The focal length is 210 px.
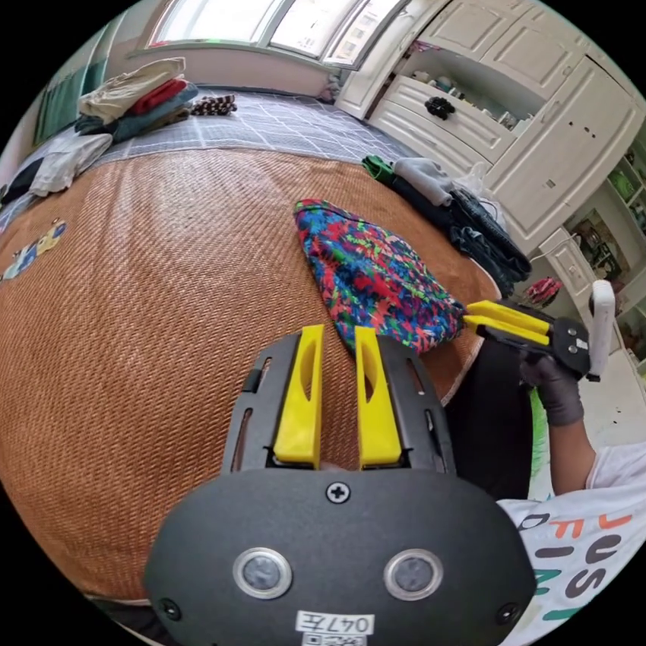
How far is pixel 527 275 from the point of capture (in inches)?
29.87

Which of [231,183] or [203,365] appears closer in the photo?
[203,365]

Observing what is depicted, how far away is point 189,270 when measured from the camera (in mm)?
295

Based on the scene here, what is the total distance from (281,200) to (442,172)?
1045 millimetres

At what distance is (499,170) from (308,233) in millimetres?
1995

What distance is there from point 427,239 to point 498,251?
18.48 inches

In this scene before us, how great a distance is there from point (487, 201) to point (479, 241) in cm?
71.2

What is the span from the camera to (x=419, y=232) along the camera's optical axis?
0.739 m

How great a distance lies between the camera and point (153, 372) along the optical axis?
20.8 centimetres

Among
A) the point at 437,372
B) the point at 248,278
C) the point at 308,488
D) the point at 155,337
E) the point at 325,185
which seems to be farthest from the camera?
the point at 325,185

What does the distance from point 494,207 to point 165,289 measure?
182.5 cm

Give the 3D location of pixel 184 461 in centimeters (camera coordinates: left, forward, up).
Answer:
(15.8, 17.9, -15.1)

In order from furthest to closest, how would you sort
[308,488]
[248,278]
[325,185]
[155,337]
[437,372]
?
[325,185]
[437,372]
[248,278]
[155,337]
[308,488]

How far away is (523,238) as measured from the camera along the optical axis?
120.7 cm

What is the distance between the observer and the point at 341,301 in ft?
1.155

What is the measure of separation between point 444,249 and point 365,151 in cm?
104.4

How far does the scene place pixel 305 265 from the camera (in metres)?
0.394

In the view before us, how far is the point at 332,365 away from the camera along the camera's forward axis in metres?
0.306

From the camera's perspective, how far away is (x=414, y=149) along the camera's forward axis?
1.612 metres

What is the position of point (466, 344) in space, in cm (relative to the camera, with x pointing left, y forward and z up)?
(-39.5, 50.5, -5.9)

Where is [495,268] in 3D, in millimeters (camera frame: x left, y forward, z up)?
(-828, 805, 272)

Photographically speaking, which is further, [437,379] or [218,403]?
[437,379]
